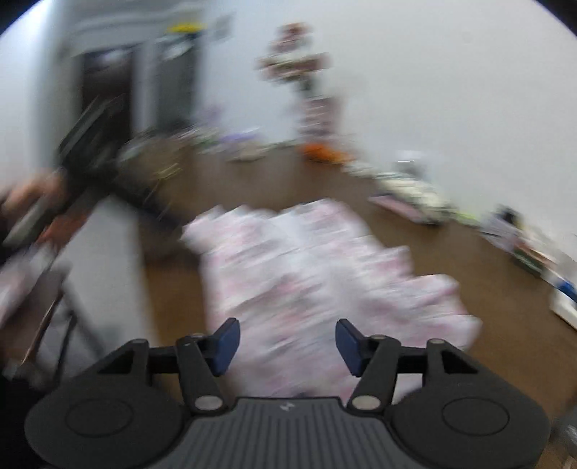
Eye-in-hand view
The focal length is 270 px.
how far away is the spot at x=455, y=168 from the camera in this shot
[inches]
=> 23.7
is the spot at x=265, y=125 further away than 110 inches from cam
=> No
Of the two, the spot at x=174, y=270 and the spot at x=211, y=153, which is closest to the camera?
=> spot at x=174, y=270
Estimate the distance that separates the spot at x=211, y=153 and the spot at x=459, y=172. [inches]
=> 29.9
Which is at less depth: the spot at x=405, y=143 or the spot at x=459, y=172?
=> spot at x=459, y=172
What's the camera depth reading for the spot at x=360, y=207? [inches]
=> 21.2
